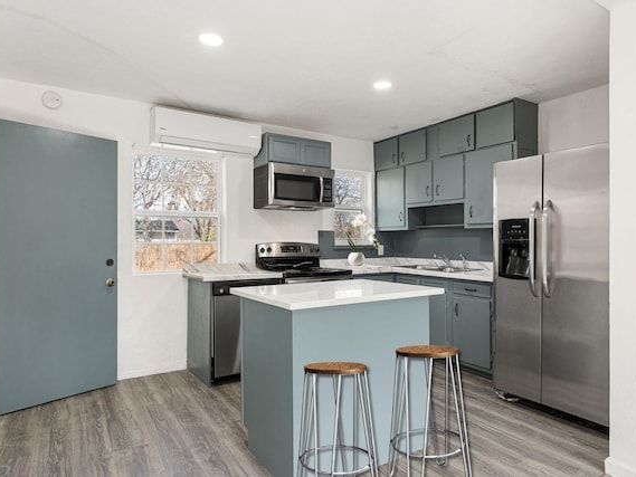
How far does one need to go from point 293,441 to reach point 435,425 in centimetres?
118

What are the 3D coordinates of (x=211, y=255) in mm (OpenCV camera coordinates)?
(-1063, 168, 4362)

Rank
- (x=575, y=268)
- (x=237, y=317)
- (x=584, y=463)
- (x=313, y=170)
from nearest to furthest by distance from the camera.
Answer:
1. (x=584, y=463)
2. (x=575, y=268)
3. (x=237, y=317)
4. (x=313, y=170)

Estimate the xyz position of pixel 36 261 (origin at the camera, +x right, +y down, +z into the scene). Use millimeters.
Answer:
(-2069, 172, 3180)

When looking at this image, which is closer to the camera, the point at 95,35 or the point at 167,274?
the point at 95,35

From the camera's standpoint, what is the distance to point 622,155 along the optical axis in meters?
2.18

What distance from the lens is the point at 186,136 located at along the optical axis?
12.7ft

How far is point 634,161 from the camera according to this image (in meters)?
2.13

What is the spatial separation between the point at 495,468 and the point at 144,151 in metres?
3.62

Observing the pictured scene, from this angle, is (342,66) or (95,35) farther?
(342,66)

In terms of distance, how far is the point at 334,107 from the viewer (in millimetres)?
4097

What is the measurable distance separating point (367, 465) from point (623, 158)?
6.54ft

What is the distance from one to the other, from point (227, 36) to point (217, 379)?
2.62 meters

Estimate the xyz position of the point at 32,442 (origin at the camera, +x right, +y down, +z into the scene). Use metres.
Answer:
(-1.70, 1.22, 2.59)

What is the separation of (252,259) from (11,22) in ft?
8.91

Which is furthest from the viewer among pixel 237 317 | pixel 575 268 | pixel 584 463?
pixel 237 317

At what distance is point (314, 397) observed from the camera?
1963mm

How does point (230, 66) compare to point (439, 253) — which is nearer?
point (230, 66)

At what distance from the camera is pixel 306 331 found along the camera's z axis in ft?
6.87

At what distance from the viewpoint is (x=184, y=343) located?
4108 millimetres

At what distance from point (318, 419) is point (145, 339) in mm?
2359

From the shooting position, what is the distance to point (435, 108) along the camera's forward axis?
13.6 ft

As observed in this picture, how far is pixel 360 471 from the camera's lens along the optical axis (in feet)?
6.55
